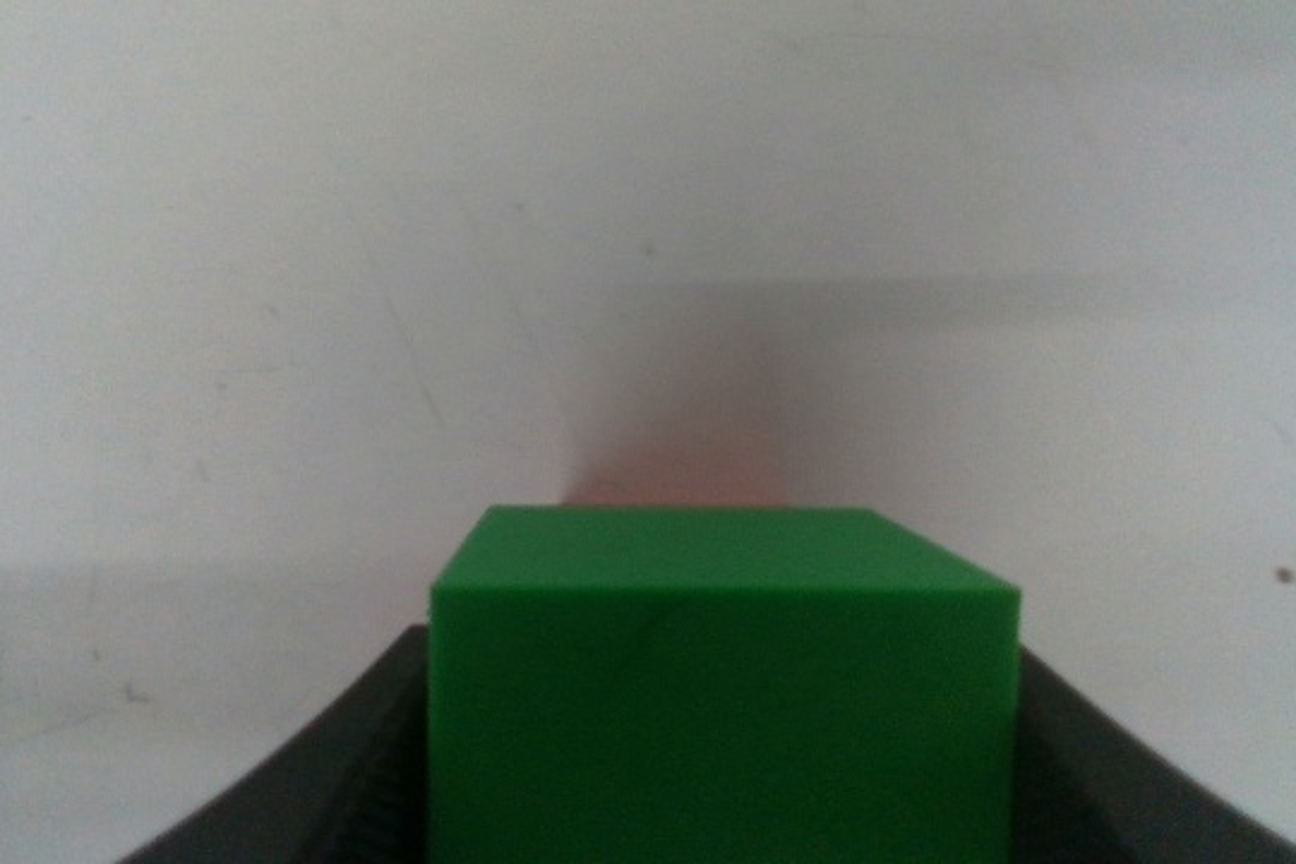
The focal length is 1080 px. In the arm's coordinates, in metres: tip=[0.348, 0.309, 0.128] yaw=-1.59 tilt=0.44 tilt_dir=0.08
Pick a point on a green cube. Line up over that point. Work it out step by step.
Green cube: pixel (721, 697)
Going straight down, the gripper lands at: (694, 719)
Error right in the picture ≈ 0.003 m
Error up in the picture ≈ 0.005 m
Picture right, in the arm's axes = (cos(yaw), sin(yaw)) = (cos(-1.59), sin(-1.59)) = (-0.019, -1.000)
Picture up, in the arm's axes = (-sin(yaw), cos(yaw)) = (1.000, -0.019)
Move = error right × picture right + error up × picture up = 0.003 × (-0.019, -1.000) + 0.005 × (1.000, -0.019) = (0.005, -0.003) m
New position = tip + move = (0.348, 0.309) + (0.005, -0.003) = (0.353, 0.306) m
Length of the move = √(0.005² + (-0.003)²) = 0.006 m
Lined up before the move (within 0.02 m)? 0.006 < 0.02, so yes
